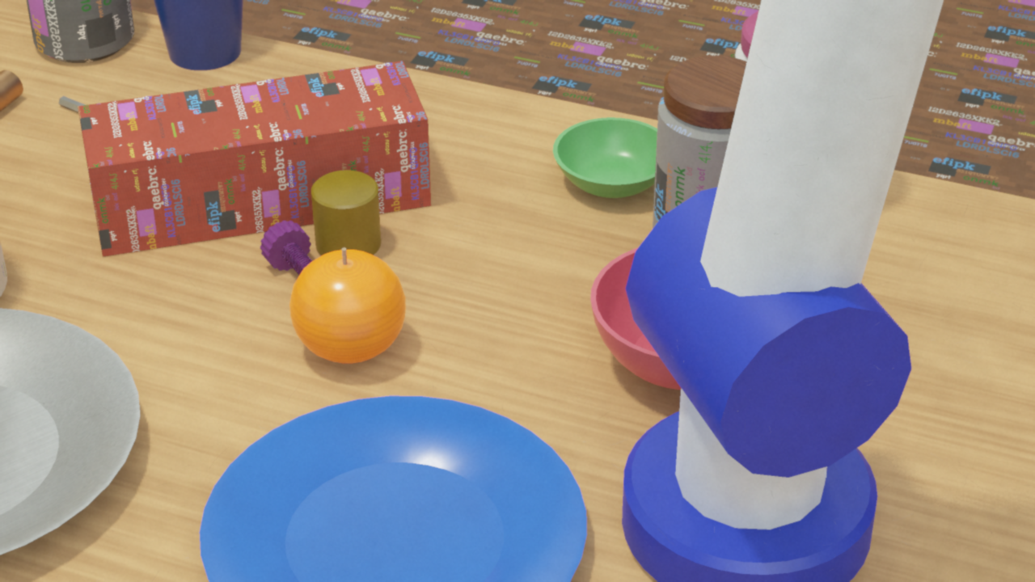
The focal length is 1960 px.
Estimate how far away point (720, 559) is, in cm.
94.9
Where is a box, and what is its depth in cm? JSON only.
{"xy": [250, 154], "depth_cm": 118.6}
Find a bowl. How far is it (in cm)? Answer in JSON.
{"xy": [608, 156], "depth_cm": 128.1}
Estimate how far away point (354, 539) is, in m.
1.00
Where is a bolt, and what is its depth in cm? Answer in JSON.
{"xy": [286, 246], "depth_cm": 117.9}
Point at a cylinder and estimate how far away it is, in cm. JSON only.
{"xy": [346, 212], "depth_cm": 117.3}
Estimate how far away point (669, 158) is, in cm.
114.3
